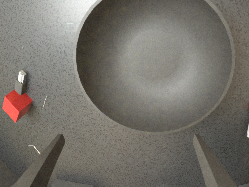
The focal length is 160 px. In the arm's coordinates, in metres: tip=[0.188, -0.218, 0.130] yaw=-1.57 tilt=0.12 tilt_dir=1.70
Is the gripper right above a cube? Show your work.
Cube: pixel (17, 105)
Going straight down, the gripper lands at: (141, 83)
Error right in the picture ~ -0.186 m
Error up in the picture ~ -0.029 m
Picture right, in the arm's axes = (cos(yaw), sin(yaw)) = (cos(-1.57), sin(-1.57)) = (0.001, -1.000)
Picture up, in the arm's axes = (-sin(yaw), cos(yaw)) = (1.000, 0.001)
Move = error right * picture right + error up * picture up = -0.186 * (0.001, -1.000) + (-0.029) * (1.000, 0.001) = (-0.029, 0.186) m
Target = tip + move = (0.188, -0.218) + (-0.029, 0.186) = (0.159, -0.032) m
Distance to move = sqrt((-0.029)**2 + 0.186**2) = 0.188 m
Lined up (within 0.02 m)? 0.188 >= 0.02, so no
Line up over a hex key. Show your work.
Hex key: pixel (35, 148)
Going straight down, the gripper lands at: (141, 83)
Error right in the picture ~ -0.233 m
Error up in the picture ~ -0.158 m
Picture right, in the arm's axes = (cos(yaw), sin(yaw)) = (cos(-1.57), sin(-1.57)) = (0.001, -1.000)
Picture up, in the arm's axes = (-sin(yaw), cos(yaw)) = (1.000, 0.001)
Move = error right * picture right + error up * picture up = -0.233 * (0.001, -1.000) + (-0.158) * (1.000, 0.001) = (-0.158, 0.233) m
Target = tip + move = (0.188, -0.218) + (-0.158, 0.233) = (0.030, 0.015) m
Distance to move = sqrt((-0.158)**2 + 0.233**2) = 0.282 m
Lined up already (within 0.02 m)? 0.282 >= 0.02, so no
